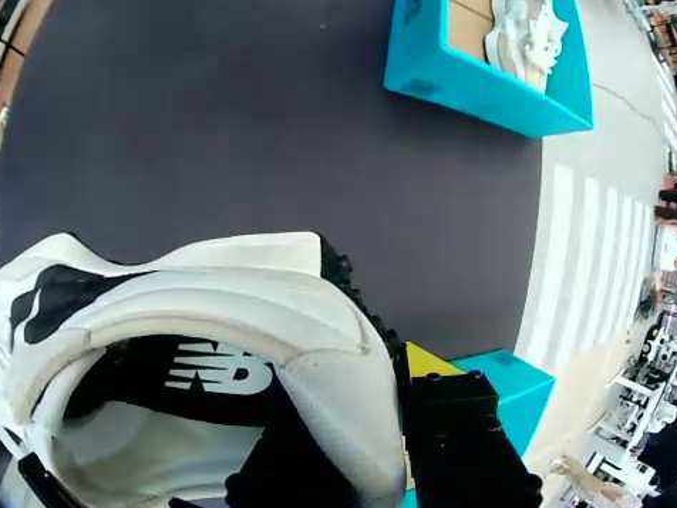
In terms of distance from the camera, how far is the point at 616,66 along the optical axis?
152.3 centimetres

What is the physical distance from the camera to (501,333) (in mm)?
489

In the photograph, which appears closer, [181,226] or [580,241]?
[181,226]

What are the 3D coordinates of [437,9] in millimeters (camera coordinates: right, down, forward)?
(92, -255, 223)

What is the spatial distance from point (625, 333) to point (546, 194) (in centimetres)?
266.1

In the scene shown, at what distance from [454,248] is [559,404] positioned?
9.278 ft

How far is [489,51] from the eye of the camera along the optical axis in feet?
1.178

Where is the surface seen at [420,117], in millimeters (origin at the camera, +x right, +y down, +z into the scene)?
(110, -191, 377)

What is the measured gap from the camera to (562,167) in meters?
1.466

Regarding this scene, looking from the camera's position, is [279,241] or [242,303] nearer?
[242,303]

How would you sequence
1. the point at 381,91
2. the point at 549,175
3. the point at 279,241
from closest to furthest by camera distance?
1. the point at 279,241
2. the point at 381,91
3. the point at 549,175

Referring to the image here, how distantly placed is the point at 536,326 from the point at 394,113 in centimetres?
186.8

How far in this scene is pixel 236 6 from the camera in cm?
28.6

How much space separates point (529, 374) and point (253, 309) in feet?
1.599

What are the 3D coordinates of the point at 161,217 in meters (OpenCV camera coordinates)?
(-0.220, -0.041, 0.321)

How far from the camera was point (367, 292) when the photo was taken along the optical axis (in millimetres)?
404

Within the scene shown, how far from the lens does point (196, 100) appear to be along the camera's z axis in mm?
305

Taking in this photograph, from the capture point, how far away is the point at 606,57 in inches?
57.59

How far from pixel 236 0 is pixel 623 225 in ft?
10.413

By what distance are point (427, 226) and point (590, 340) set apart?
277.0 centimetres

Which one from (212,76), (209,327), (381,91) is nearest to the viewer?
(209,327)

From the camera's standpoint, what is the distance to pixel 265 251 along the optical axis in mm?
120

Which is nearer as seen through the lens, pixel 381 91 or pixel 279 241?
pixel 279 241
